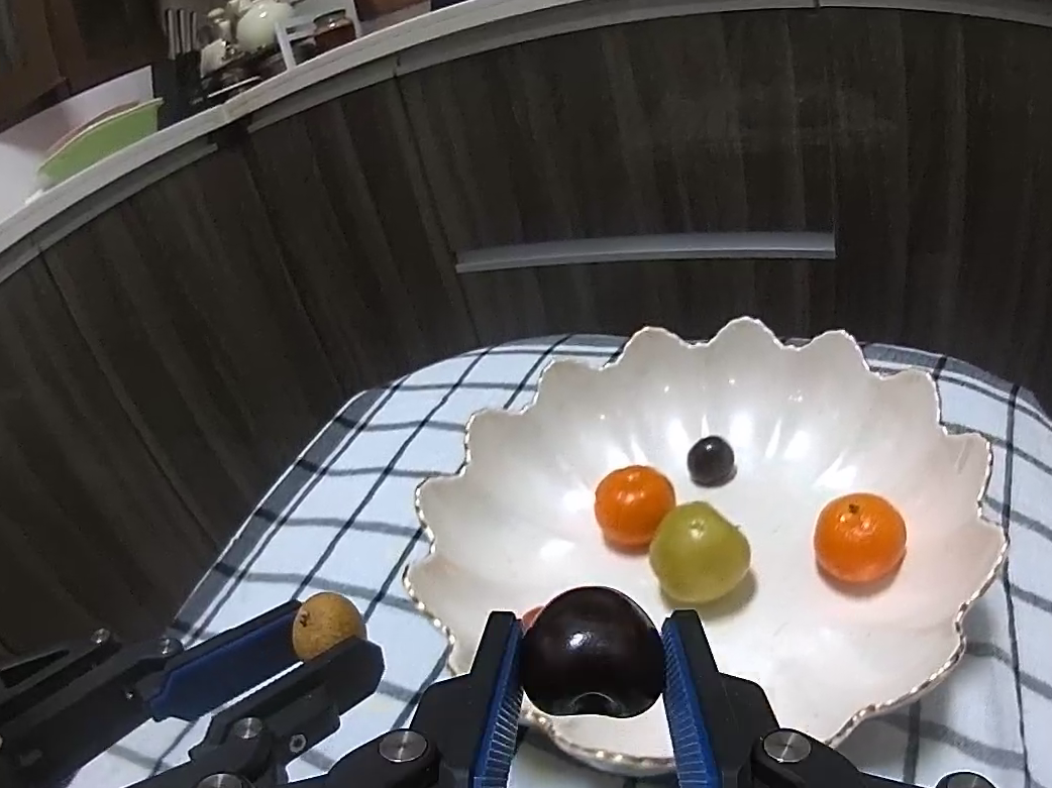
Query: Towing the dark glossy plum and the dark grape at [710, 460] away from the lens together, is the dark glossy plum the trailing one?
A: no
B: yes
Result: B
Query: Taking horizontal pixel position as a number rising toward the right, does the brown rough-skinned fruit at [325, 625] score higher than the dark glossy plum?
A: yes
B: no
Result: B
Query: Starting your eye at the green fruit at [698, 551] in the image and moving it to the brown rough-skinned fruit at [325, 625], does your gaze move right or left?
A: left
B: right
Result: A
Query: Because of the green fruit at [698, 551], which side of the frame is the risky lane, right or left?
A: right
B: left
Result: A
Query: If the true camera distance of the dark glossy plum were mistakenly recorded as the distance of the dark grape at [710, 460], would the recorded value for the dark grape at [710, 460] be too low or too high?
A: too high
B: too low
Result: B
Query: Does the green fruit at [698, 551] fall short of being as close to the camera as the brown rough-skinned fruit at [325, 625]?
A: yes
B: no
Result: A
